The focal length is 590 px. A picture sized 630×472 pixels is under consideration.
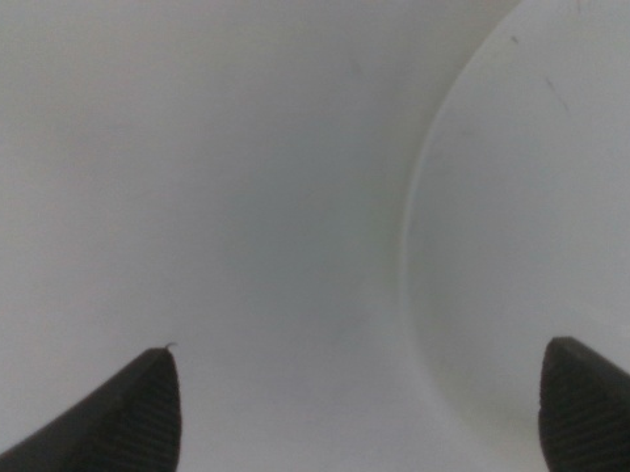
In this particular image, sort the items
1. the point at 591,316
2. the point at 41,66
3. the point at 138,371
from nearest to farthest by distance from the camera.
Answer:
1. the point at 138,371
2. the point at 41,66
3. the point at 591,316

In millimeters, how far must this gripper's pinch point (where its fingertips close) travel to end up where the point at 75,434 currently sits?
54

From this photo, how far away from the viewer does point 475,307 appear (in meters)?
0.20

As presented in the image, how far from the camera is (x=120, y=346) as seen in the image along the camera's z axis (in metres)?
0.17

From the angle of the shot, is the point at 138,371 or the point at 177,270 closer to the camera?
the point at 138,371

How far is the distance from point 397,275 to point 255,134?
6.3cm

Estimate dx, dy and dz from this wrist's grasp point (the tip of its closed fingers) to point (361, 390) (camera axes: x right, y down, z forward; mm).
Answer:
(6, 19, 73)

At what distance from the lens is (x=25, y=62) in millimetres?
151

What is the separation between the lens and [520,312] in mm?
205

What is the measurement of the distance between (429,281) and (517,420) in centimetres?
6.3

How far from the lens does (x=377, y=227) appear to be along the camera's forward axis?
0.18m

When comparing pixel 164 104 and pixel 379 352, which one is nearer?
pixel 164 104

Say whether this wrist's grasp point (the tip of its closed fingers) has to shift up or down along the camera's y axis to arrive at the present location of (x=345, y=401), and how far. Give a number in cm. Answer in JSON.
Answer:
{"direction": "down", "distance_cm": 2.2}

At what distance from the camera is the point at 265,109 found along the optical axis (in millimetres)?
170

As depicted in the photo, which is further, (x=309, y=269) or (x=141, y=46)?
(x=309, y=269)

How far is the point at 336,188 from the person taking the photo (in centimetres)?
17.9

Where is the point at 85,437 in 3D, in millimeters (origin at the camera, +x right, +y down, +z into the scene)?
(-32, 28, 85)

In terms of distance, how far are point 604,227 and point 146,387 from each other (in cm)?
17.3

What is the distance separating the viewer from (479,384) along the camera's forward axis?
202mm

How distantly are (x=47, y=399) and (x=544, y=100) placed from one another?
17.7 cm

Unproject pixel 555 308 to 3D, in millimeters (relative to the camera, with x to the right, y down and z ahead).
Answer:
(86, 26, 209)

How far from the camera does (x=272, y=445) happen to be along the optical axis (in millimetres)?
187

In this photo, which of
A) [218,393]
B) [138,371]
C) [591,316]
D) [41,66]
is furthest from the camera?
[591,316]

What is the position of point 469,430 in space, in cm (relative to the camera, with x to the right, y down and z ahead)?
(5.4, 6.8, 20.5)

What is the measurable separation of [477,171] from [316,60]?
2.50 inches

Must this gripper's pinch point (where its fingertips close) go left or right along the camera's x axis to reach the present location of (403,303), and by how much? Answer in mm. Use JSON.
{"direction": "right", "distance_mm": 20}

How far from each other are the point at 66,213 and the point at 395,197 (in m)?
0.10
